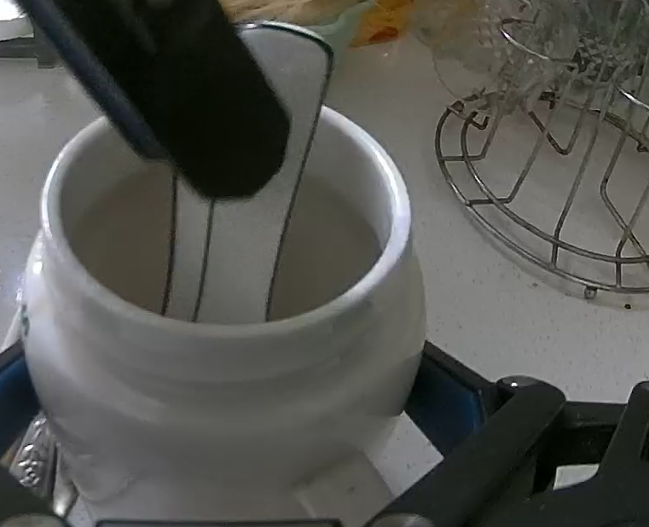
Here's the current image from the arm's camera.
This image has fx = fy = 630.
Which one is more distant from the lens: point [630, 218] or point [146, 503]?
(a) point [146, 503]
(b) point [630, 218]
b
How far does point [243, 471] lie from the point of view of this shot?
(a) 219 mm
(b) 95 mm
(c) 62 mm
(d) 144 mm
b
I'd like the distance from the camera to point [329, 468].
(a) 156 mm
(b) 102 mm
(c) 67 mm
b
Say how much deeper point [135, 281] sits than point [172, 90].
(a) 53 mm
(b) 37 mm
a
Point [146, 503] to point [172, 90], how far?
(a) 44 mm
(b) 70 mm
b
Looking at this photo, what's the depth of point [48, 321]?
(a) 93 mm
(b) 135 mm
a
